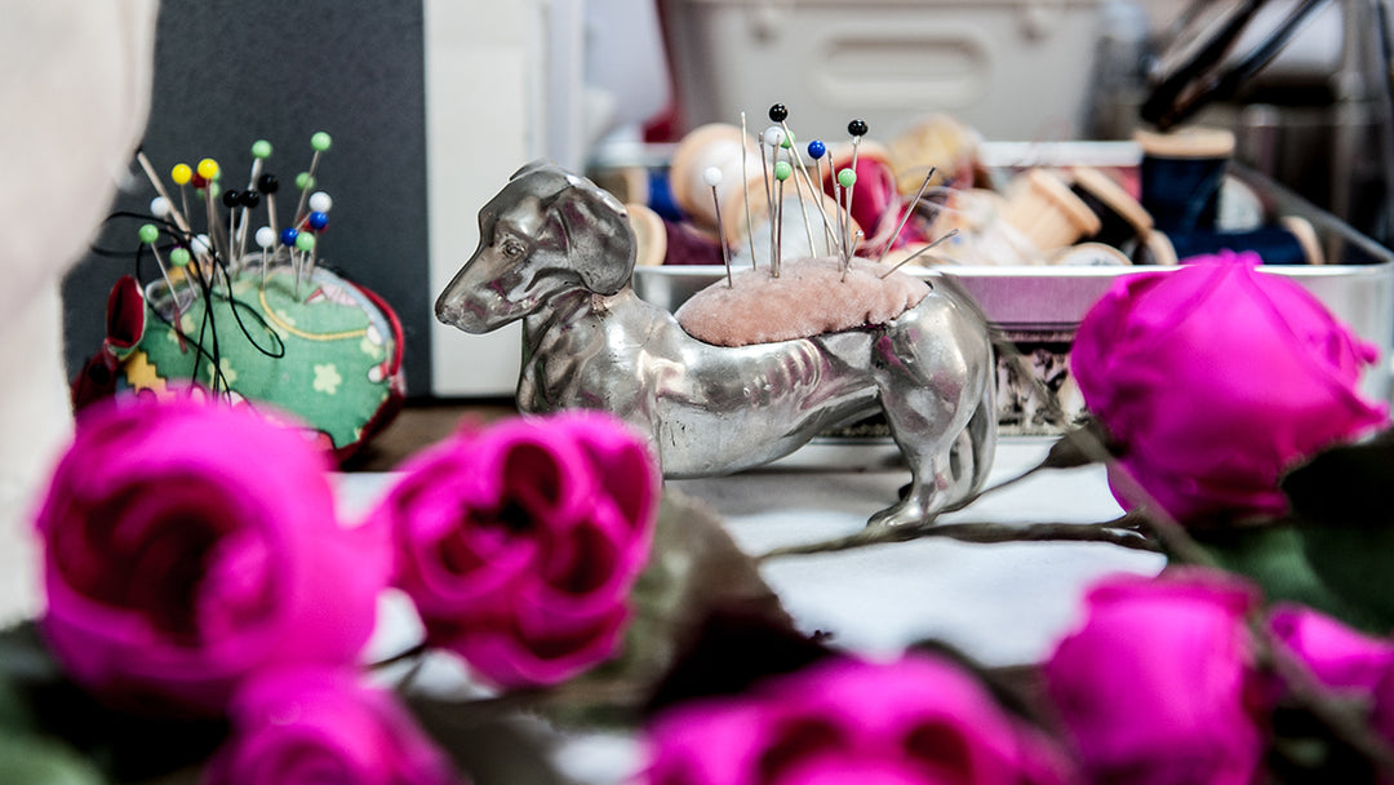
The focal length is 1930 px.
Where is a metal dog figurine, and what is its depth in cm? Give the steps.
Location: (715, 385)
Opposite edges: (460, 273), (991, 443)
Size in pixels = √((991 − 460)² + (443 − 273)²) = 558 px
Real size ≈ 9.9 cm
Depth = focal length × real size ÷ size in pixels = 1930 × 9.9 ÷ 558 = 34.2 cm
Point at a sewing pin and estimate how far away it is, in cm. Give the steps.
Location: (746, 189)
Opposite edges: (742, 111), (753, 267)
Size in pixels = √((753 − 742)² + (267 − 111)²) = 156 px
Real size ≈ 2.9 cm
Depth = focal length × real size ÷ size in pixels = 1930 × 2.9 ÷ 156 = 35.9 cm
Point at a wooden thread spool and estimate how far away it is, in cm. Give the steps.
Location: (731, 185)
Opposite edges: (700, 127), (741, 240)
Size in pixels = √((741 − 700)² + (240 − 127)²) = 120 px
Real size ≈ 3.1 cm
Depth = focal length × real size ÷ size in pixels = 1930 × 3.1 ÷ 120 = 49.9 cm
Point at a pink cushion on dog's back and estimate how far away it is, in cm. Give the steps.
Location: (798, 302)
Opposite edges: (678, 316), (926, 285)
Size in pixels = √((926 − 678)² + (316 − 285)²) = 250 px
Real size ≈ 4.4 cm
Depth = focal length × real size ÷ size in pixels = 1930 × 4.4 ÷ 250 = 34.0 cm
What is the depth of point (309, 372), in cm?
37.7
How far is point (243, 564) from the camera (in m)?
0.19
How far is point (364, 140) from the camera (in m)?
0.42
